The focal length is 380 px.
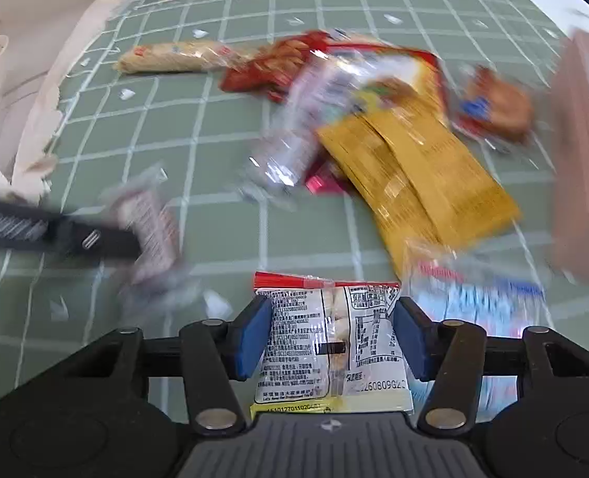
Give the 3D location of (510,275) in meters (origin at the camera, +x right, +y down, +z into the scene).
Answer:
(0.121, 0.022, 0.195)

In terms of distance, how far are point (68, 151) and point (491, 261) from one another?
1.057 ft

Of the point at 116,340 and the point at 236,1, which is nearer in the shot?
the point at 116,340

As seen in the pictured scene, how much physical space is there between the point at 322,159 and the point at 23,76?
42.1cm

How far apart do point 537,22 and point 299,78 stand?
1.112ft

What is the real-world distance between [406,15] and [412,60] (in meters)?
0.14

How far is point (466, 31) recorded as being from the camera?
33.6cm

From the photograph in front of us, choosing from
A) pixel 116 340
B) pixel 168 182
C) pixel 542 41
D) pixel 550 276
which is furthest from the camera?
pixel 542 41

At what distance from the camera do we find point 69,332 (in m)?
0.20

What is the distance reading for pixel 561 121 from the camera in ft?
0.75

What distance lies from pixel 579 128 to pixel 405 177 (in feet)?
0.41

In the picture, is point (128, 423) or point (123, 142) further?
point (123, 142)

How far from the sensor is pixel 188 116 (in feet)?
0.93

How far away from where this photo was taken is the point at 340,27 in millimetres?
342

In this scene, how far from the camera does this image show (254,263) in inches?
8.42

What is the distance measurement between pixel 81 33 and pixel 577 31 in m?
0.54

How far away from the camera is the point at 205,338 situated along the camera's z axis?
0.09m

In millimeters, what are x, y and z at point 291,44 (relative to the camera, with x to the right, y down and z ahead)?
(-5, -160, 293)

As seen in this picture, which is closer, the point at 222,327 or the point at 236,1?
the point at 222,327

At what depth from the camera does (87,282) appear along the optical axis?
213 mm

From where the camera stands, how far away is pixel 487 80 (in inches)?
9.96

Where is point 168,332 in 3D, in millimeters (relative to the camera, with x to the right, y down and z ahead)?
(-67, 50, 195)

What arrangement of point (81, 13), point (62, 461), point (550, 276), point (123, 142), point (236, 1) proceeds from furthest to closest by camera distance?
1. point (81, 13)
2. point (236, 1)
3. point (123, 142)
4. point (550, 276)
5. point (62, 461)
